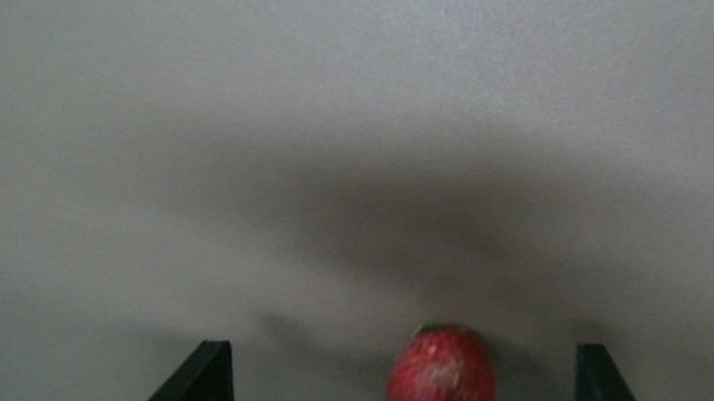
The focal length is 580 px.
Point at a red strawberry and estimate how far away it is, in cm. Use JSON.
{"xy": [442, 385], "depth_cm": 16.1}
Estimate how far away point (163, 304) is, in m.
0.179
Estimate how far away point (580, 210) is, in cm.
17.4
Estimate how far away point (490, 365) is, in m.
0.174
